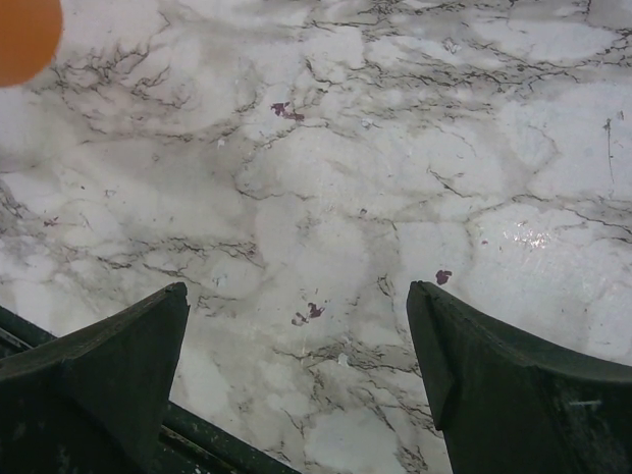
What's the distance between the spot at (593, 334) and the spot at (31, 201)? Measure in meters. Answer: I get 0.397 meters.
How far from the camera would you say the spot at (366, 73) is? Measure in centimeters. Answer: About 25.7 centimeters.
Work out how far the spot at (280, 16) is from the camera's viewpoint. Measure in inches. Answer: 11.0 inches from the camera.
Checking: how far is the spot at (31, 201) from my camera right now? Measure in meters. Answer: Roughly 0.315 meters from the viewpoint.
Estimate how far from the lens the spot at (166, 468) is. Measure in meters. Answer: 0.259 meters, roughly.
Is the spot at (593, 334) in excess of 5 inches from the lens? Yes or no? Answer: yes
